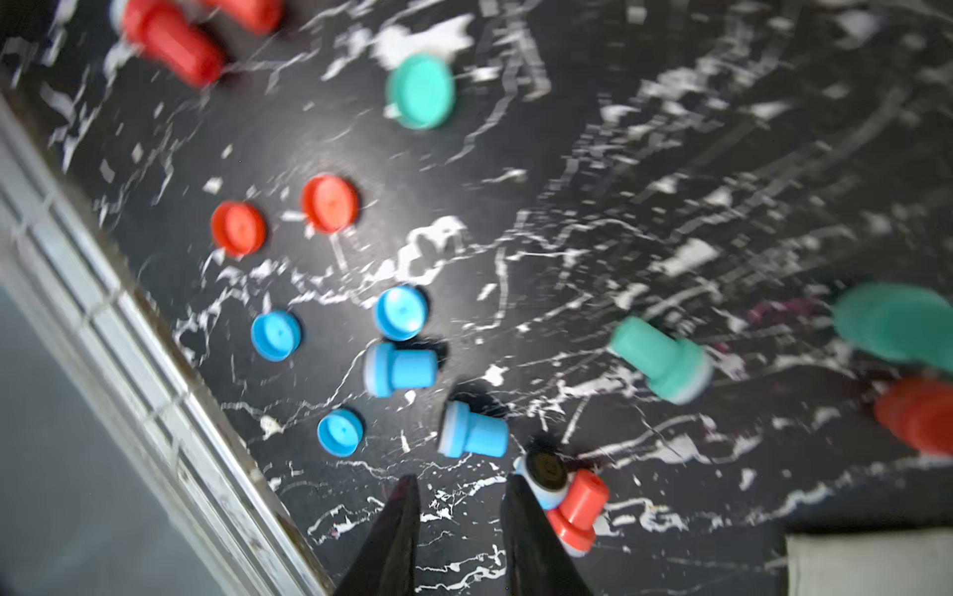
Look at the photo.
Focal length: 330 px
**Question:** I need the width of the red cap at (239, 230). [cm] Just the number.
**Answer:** 3.0

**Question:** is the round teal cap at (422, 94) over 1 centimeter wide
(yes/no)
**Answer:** yes

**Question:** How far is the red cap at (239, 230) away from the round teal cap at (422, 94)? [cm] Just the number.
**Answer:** 12.0

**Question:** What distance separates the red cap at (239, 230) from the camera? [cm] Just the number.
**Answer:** 18.2

